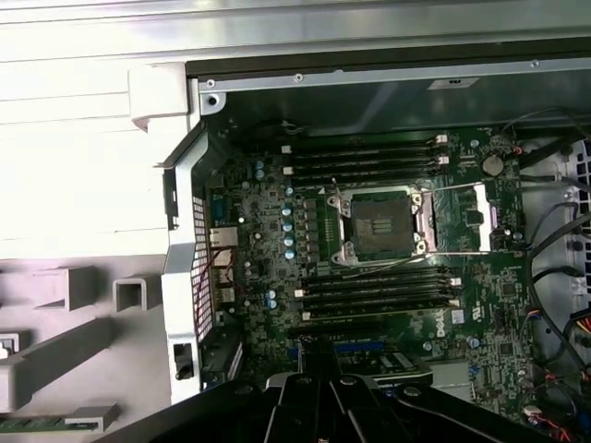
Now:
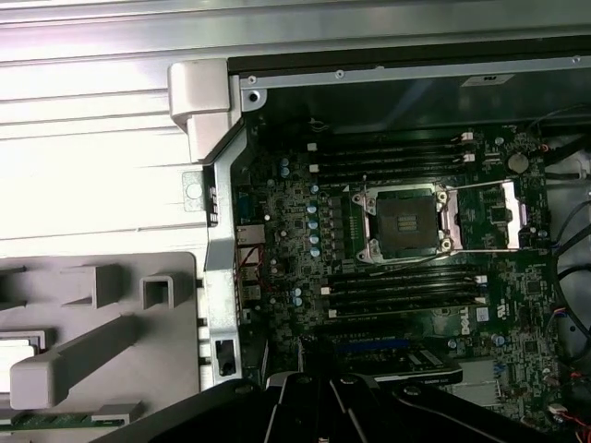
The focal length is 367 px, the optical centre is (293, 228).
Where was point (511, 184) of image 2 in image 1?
[482, 186]
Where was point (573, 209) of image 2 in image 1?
[545, 211]
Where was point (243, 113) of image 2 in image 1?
[202, 116]
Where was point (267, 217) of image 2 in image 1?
[241, 219]
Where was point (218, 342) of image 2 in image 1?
[177, 346]
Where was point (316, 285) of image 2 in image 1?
[290, 288]
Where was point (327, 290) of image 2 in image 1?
[300, 292]
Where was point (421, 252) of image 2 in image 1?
[396, 254]
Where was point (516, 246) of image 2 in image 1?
[487, 249]
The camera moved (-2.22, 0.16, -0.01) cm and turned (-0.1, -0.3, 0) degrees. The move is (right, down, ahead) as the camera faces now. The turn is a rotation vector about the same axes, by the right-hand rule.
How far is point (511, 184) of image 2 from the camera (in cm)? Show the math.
Match in image 1: (482, 186)
Lens distortion: small
With the camera's turn undone = (482, 186) rotated by (0.1, 0.3, 0) degrees = (484, 185)
Parallax in x = 484 − 511 = -27 px
Pixels from centre = 484 − 293 = 191 px
Depth = (focal length × move right − pixels from centre × move ahead) ÷ parallax = (367 × (-2.22) − 191 × (-0.01)) ÷ (-27) = (-814.74 − (-1.91)) ÷ (-27) = -812.83 ÷ (-27) = 30.1 cm
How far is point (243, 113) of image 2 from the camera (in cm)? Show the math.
Match in image 1: (202, 116)
Lens distortion: small
With the camera's turn undone = (202, 116) rotated by (0.1, 0.3, 0) degrees = (204, 115)
Parallax in x = 204 − 243 = -39 px
Pixels from centre = 204 − 293 = -89 px
Depth = (focal length × move right − pixels from centre × move ahead) ÷ parallax = (367 × (-2.22) − (-89) × (-0.01)) ÷ (-39) = (-814.74 − 0.89) ÷ (-39) = -815.63 ÷ (-39) = 20.9 cm
